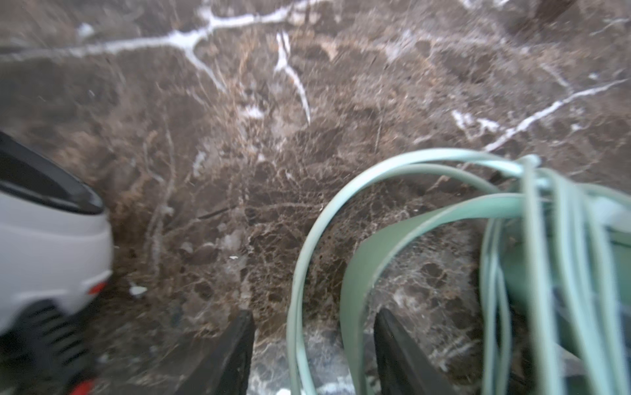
- deeper object, pixel (399, 102) vs pixel (556, 47): pixel (556, 47)
- distance camera to pixel (417, 55) (inches): 7.3
- depth reading for pixel (214, 334) (inches): 4.7
- pixel (300, 208) depth estimate (inches): 5.6
